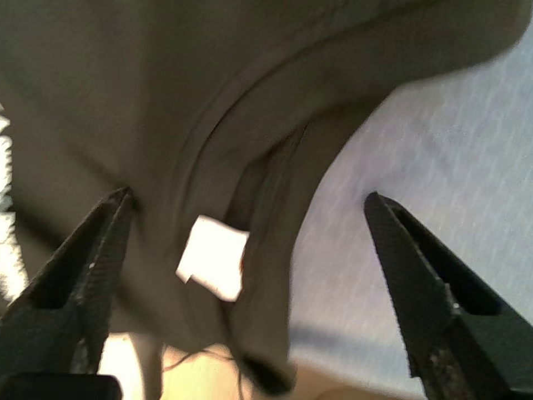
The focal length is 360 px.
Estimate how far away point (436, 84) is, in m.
0.106
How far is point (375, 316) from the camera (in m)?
0.153
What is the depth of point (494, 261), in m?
0.135
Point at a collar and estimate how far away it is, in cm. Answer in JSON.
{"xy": [264, 139], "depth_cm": 10.4}
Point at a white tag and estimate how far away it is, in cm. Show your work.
Location: (213, 255)
Endpoints: (186, 247), (241, 267)
Size in the image = √((241 − 186)² + (267 − 247)²) = 59 px
Physical size ≈ 2.1 cm
Depth = focal length × physical size ÷ size in the image = 360 × 2.1 ÷ 59 = 12.8 cm
